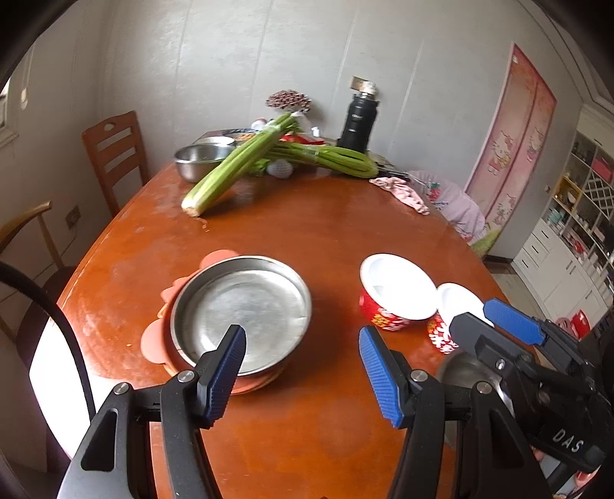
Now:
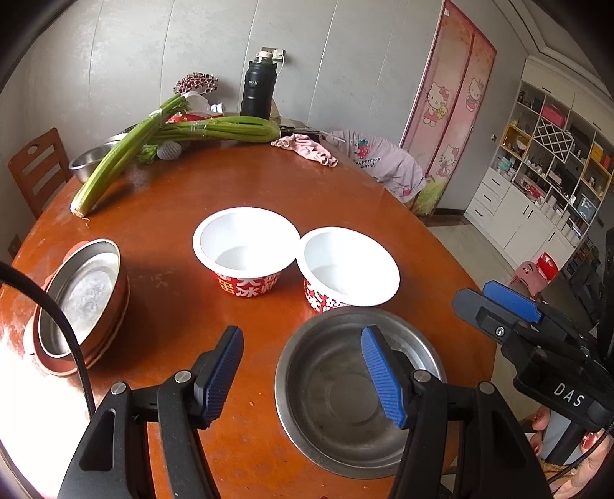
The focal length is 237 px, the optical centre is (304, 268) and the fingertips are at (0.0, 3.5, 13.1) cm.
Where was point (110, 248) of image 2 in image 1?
[269, 266]
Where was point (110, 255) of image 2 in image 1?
[267, 274]
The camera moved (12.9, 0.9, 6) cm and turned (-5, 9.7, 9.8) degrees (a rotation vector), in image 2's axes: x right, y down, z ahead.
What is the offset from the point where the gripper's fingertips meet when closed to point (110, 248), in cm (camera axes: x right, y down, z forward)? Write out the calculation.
Same point in image 1: (269, 266)
Lens distortion: too large to triangulate
Estimated depth ≈ 18.4 cm
Right of the camera ≈ -20.2 cm
Down from the camera ≈ -2.1 cm
From the fingertips = (right, down, depth) - fingertips = (-20.2, -2.1, 18.4) - (0.0, 3.5, 13.1) = (-20.2, -5.6, 5.3) cm
Would closing now pinch that exact spot? no
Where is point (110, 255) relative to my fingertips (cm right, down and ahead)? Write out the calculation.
Same point in image 1: (267, 274)
Lens distortion: too large to triangulate
Estimated depth ≈ 18.8 cm
Right of the camera ≈ -20.7 cm
Down from the camera ≈ -1.4 cm
From the fingertips = (right, down, depth) - fingertips = (-20.7, -1.4, 18.8) - (0.0, 3.5, 13.1) = (-20.7, -4.9, 5.7) cm
Would closing now pinch that exact spot? no
